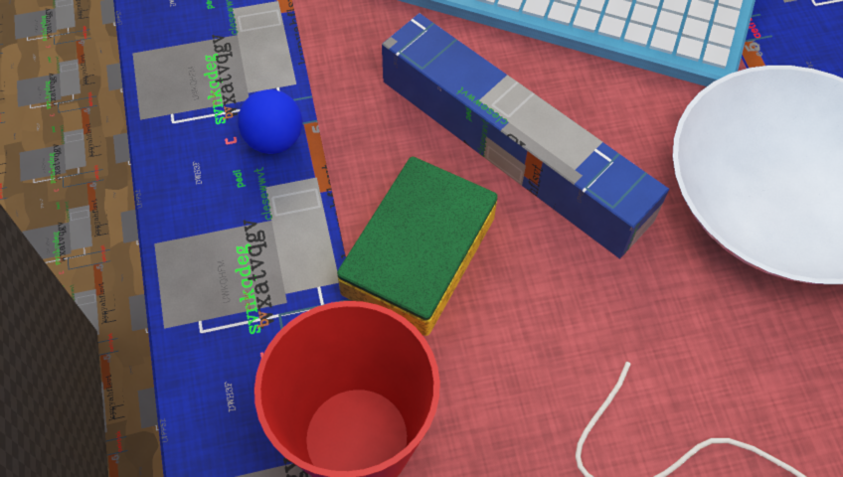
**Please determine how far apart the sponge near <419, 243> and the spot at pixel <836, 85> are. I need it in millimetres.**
298 millimetres

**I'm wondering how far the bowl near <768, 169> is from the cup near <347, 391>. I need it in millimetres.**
320 millimetres

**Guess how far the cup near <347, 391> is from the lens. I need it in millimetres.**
546 millimetres

